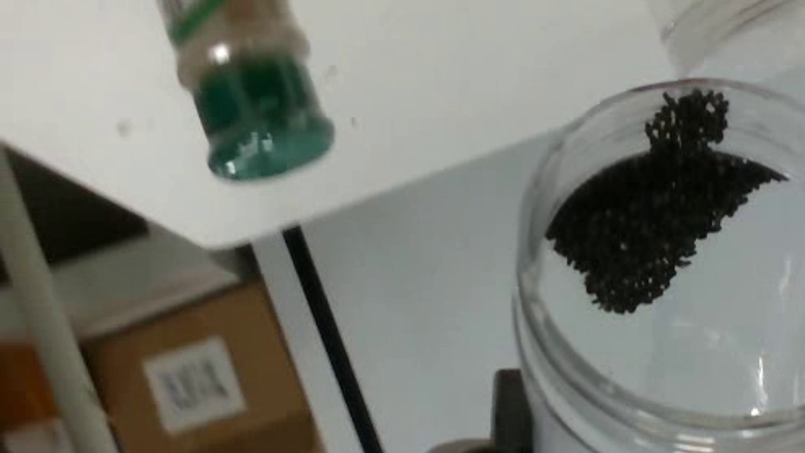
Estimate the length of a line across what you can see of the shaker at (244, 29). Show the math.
Real span ~ 3.4 cm
Opposite edges: (175, 51), (291, 15)
Apparent span = sqrt((291 - 175)**2 + (51 - 15)**2) = 121 px
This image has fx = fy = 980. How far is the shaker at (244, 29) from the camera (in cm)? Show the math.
Depth = focal length * real span / apparent span = 980 * 3.4 / 121 = 27.5 cm
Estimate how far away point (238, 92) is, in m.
0.270
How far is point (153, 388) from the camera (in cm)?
121.8
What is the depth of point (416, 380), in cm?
106.4
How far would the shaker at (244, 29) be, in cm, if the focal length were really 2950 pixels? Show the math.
Depth = focal length * real span / apparent span = 2950 * 3.4 / 121 = 82.9 cm
